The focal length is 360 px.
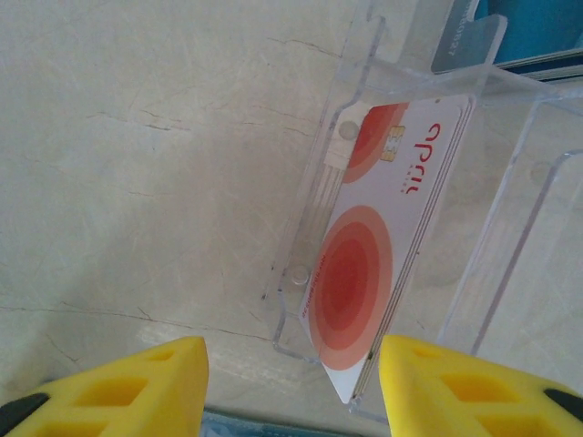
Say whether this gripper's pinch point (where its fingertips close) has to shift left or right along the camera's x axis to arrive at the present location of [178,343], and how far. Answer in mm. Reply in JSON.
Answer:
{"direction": "left", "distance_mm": 28}

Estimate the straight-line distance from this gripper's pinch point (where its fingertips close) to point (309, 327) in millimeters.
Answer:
45

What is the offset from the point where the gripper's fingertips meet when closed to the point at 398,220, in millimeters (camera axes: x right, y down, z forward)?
(29, -35, 7)

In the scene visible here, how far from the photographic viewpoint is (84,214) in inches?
5.68

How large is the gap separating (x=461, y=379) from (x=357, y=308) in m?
0.04

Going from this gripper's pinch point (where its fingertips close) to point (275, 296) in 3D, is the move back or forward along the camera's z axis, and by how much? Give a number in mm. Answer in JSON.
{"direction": "forward", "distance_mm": 59}

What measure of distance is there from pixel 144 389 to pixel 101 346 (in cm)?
10.7

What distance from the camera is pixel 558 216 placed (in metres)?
0.15

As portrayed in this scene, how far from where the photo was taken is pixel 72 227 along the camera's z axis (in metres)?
0.14

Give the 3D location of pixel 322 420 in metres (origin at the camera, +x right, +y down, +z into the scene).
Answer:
(0.016, 0.092, 0.163)

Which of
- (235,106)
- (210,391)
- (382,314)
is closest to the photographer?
(382,314)

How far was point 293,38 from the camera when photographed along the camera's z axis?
134mm

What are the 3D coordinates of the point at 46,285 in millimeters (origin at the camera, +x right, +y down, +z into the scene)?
(-101, 28, 149)

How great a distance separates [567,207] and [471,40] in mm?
93

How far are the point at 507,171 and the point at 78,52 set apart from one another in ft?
0.57

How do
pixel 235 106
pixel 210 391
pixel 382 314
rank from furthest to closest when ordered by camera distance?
pixel 210 391 > pixel 235 106 > pixel 382 314

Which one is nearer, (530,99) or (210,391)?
(530,99)

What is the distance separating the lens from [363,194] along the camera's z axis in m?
0.12

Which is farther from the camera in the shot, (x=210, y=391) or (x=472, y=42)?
(x=210, y=391)

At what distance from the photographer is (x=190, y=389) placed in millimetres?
80

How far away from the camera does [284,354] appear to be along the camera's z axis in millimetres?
156

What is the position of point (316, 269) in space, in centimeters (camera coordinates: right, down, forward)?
(1.2, 2.0, 14.5)

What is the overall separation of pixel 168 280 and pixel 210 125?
6.7cm

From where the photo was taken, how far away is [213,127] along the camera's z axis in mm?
139

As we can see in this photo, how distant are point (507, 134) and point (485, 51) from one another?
64mm

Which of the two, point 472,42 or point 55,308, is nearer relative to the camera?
point 472,42

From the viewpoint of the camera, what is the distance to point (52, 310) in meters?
0.15
